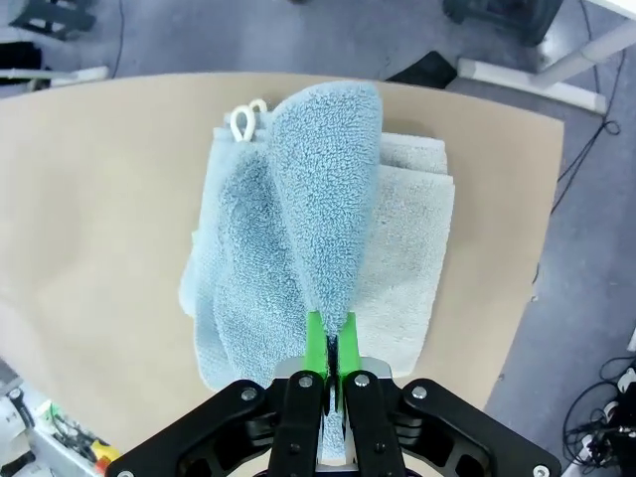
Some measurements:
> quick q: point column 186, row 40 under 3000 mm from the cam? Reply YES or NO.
YES
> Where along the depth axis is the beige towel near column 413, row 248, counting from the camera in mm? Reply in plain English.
Around 256 mm.
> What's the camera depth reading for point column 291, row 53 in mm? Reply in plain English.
It's about 1101 mm away.
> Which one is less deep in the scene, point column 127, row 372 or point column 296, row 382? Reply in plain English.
The nearer one is point column 296, row 382.
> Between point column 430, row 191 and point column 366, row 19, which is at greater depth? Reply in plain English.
The more distant is point column 366, row 19.
